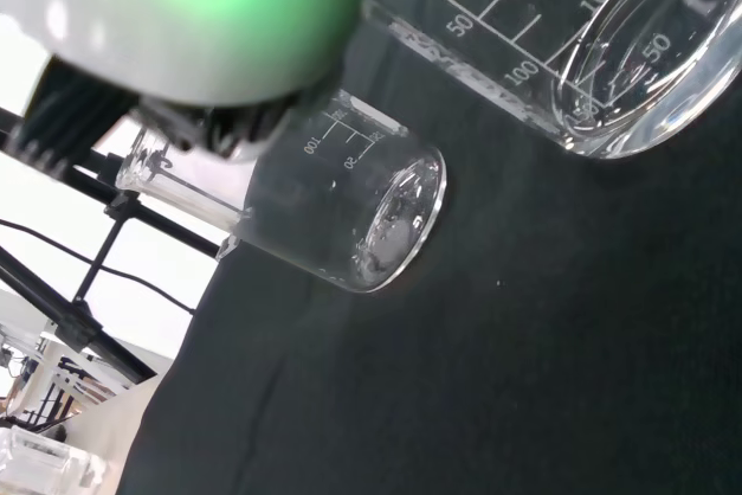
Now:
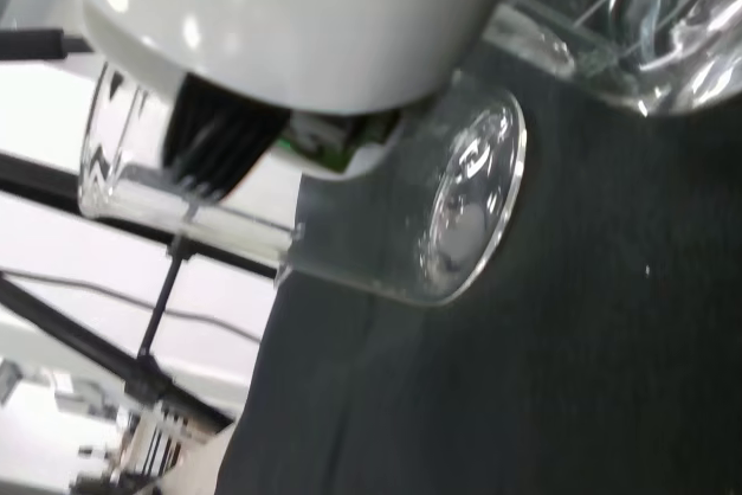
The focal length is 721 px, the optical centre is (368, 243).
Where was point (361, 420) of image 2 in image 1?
[290, 374]
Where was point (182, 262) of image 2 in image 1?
[125, 223]
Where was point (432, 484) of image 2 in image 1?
[342, 418]
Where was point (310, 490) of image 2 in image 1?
[238, 426]
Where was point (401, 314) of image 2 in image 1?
[334, 297]
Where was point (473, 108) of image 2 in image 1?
[411, 156]
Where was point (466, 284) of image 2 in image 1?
[387, 282]
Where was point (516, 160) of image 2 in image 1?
[437, 198]
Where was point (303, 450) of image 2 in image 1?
[234, 395]
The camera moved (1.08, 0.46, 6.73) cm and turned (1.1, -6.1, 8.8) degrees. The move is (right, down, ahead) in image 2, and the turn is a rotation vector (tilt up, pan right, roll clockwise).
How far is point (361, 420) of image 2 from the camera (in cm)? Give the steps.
Match in image 1: (290, 374)
Lens distortion: small
With the camera's turn undone = (290, 374) rotated by (-1.1, 6.1, -8.8) degrees = (389, 392)
Parallax in x = 389 - 361 = 28 px
Pixels from centre = 389 - 368 = 21 px
Depth = (focal length · move right - pixels from centre · move ahead) / parallax = (721 · 1.08 - 21 · 6.73) / 28 = (778.68 - 141.33) / 28 = 637.35 / 28 = 22.8 cm
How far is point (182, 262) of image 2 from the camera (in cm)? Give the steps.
Match in image 1: (125, 223)
Lens distortion: small
With the camera's turn undone = (125, 223) rotated by (-1.1, 6.1, -8.8) degrees = (208, 268)
Parallax in x = 208 - 182 = 26 px
Pixels from centre = 208 - 368 = -160 px
Depth = (focal length · move right - pixels from centre · move ahead) / parallax = (721 · 1.08 - (-160) · 6.73) / 26 = (778.68 - (-1076.8)) / 26 = 1855.48 / 26 = 71.4 cm
